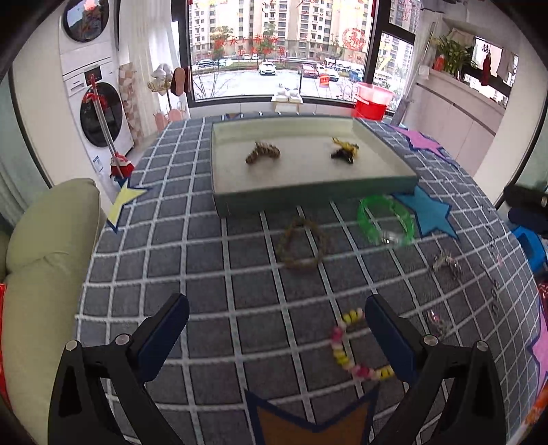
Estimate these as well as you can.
From where the picture was taken, the shallow tray @ (387, 151) is about 311 mm away.
The segment joining the shallow tray @ (387, 151) and the spot at pixel (239, 250) has a length of 301 mm.
Checking the spot at pixel (285, 65) against the spot at pixel (331, 196), the one with less depth is the spot at pixel (331, 196).
Out of the spot at pixel (226, 175) and the spot at pixel (377, 84), closest to the camera is the spot at pixel (226, 175).
Looking through the camera, the spot at pixel (213, 381) is about 125 mm away.
The distance separating the spot at pixel (331, 196) and the spot at pixel (226, 175) is roughly 139 mm.
